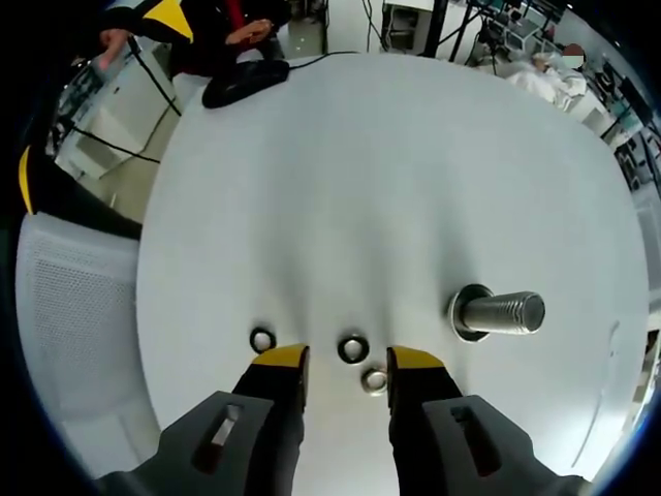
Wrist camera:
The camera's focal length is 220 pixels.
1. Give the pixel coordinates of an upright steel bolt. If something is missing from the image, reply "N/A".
(x=496, y=311)
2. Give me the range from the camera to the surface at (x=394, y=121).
16.5cm from the camera.
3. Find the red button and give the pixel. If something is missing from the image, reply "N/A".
N/A
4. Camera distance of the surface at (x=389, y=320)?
12.6cm or so.
